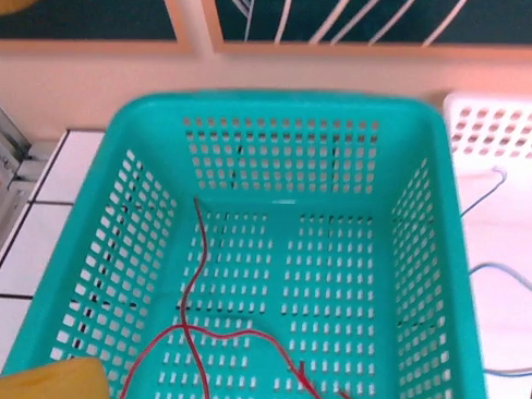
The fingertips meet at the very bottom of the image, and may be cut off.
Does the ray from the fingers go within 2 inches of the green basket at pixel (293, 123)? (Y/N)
Y

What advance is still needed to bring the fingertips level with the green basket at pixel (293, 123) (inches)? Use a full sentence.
For the fingertips to be even with the green basket at pixel (293, 123), the arm must advance 11.3 inches.

